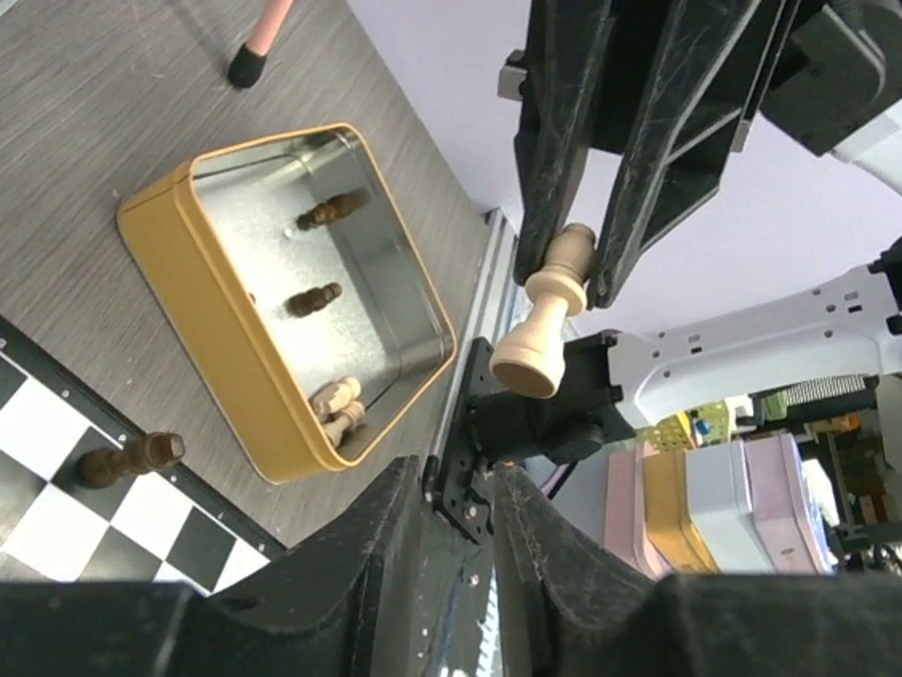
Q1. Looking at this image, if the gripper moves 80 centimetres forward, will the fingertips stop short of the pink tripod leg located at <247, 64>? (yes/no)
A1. No.

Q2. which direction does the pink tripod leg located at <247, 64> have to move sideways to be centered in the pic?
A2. right

